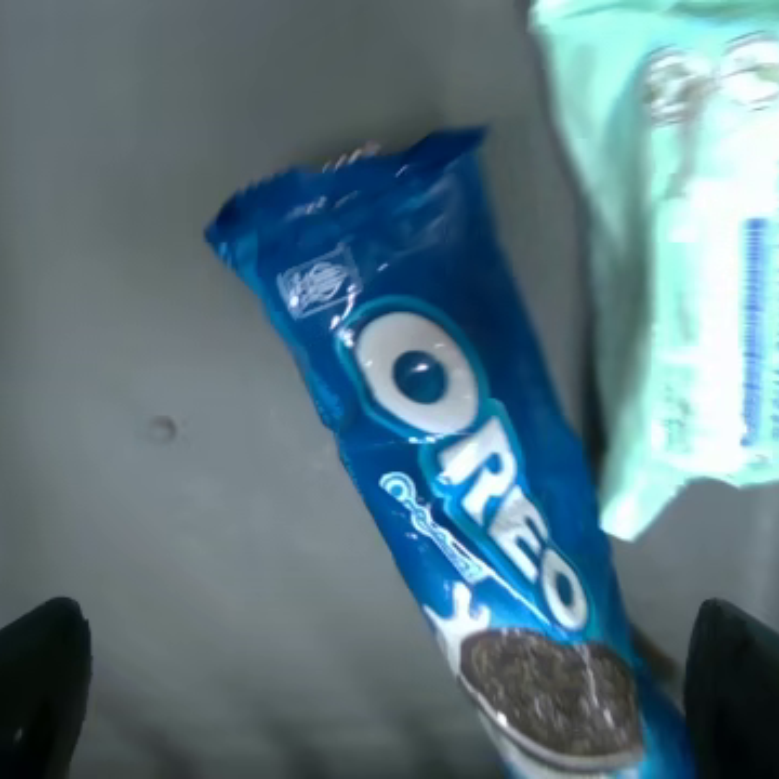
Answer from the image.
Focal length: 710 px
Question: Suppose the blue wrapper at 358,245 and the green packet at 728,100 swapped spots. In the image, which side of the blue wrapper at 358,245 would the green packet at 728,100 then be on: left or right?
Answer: left

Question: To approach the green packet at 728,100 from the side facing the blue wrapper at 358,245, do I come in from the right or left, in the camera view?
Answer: left

